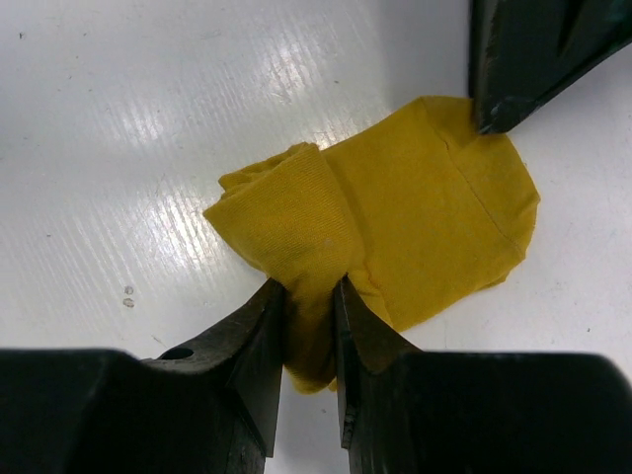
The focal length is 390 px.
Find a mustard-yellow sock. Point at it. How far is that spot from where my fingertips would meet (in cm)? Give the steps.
Where the fingertips would meet: at (310, 283), depth ≈ 14.9 cm
Mustard-yellow sock: at (434, 218), depth ≈ 16.1 cm
Ahead = object depth - fingertip depth = 16.1 - 14.9 = 1.2 cm
Right of the fingertips ≈ 5.1 cm
Down from the fingertips ≈ -2.5 cm
Total distance = sqrt(ahead^2 + right^2 + down^2) = sqrt(1.2^2 + 5.1^2 + (-2.5)^2) = 5.8 cm
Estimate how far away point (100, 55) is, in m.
0.162
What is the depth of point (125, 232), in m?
0.162
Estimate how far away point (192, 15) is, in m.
0.164
